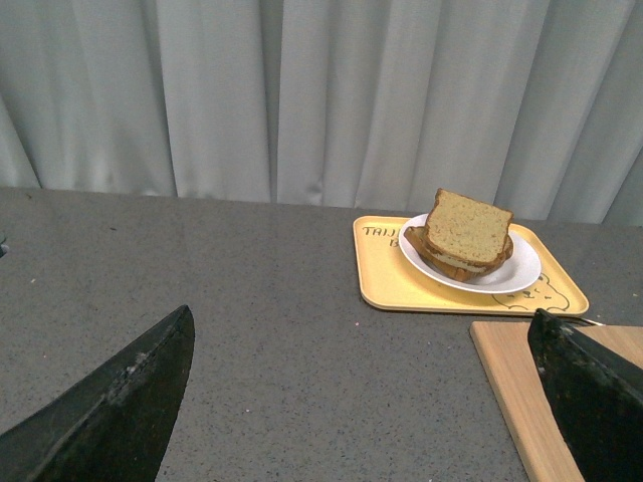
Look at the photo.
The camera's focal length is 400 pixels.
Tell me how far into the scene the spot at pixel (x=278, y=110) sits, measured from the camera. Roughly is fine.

67 cm

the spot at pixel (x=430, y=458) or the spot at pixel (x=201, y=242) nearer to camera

The spot at pixel (x=430, y=458)

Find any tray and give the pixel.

(x=388, y=281)

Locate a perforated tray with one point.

No perforated tray in view, so I can't say.

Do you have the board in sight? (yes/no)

Yes

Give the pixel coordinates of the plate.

(x=516, y=275)

